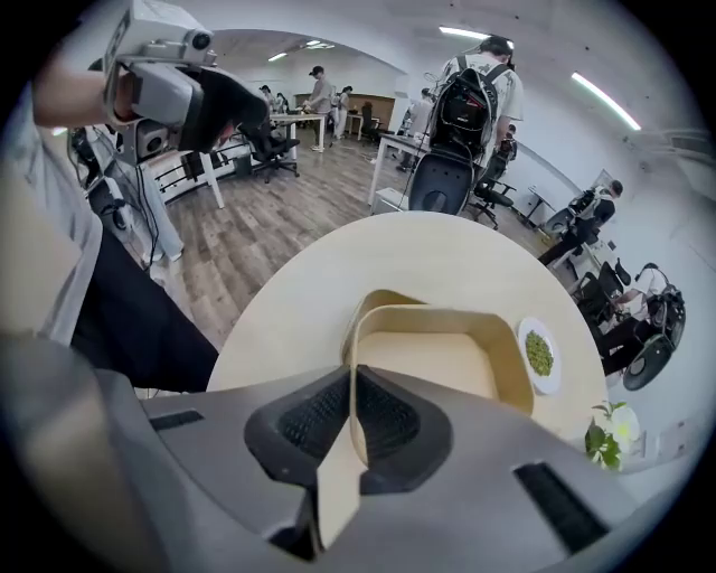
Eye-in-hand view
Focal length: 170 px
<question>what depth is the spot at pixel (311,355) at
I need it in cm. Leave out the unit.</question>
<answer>18.6</answer>
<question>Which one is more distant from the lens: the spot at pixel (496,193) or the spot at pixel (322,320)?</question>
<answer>spot at pixel (496,193)</answer>
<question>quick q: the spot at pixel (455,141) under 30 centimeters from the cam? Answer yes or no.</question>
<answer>No</answer>
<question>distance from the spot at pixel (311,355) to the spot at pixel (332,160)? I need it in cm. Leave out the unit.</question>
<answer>340.0</answer>
